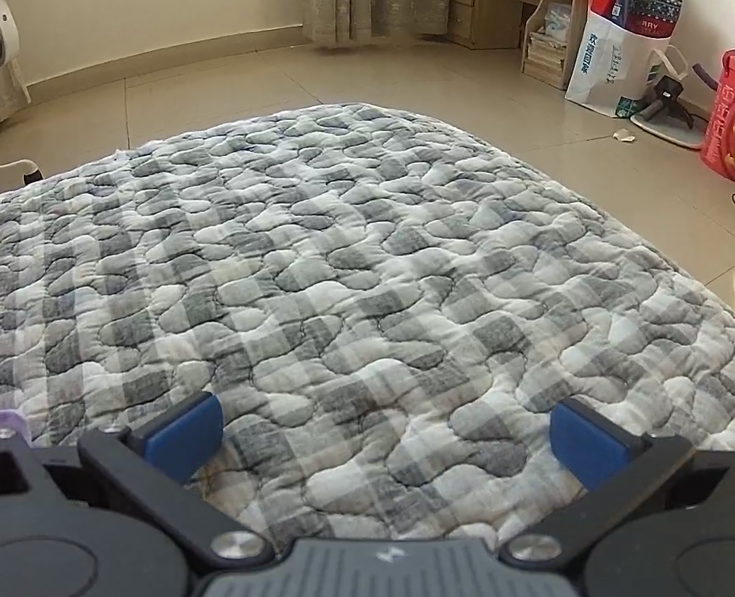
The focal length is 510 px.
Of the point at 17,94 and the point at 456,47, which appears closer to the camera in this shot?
the point at 17,94

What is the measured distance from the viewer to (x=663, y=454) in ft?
0.24

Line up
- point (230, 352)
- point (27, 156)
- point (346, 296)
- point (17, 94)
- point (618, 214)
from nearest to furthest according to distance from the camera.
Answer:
point (230, 352) → point (346, 296) → point (618, 214) → point (27, 156) → point (17, 94)

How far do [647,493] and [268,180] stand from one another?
0.25 meters

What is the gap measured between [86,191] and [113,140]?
4.194ft

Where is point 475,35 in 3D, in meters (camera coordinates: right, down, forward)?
(0.479, -1.179, 2.025)

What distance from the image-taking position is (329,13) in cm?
182.3

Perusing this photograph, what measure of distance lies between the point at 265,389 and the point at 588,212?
0.19 meters

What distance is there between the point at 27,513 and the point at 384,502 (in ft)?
0.32

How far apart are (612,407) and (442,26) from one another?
2.31 metres

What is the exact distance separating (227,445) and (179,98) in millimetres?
1703

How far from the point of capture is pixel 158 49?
1803mm

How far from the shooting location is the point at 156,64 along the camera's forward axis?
183.2 centimetres

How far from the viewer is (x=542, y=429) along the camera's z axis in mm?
150

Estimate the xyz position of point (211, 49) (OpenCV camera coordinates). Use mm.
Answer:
(-675, -1051, 1899)

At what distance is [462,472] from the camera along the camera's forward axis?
0.14 m

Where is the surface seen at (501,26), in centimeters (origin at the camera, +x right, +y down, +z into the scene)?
(60.9, -124.7, 203.6)

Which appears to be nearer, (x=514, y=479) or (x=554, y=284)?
(x=514, y=479)

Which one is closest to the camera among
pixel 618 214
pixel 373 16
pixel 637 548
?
pixel 637 548

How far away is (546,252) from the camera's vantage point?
22.3 centimetres

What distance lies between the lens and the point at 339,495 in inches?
5.33

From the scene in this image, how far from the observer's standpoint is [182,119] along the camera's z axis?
55.67 inches

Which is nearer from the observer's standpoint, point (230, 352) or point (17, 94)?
point (230, 352)
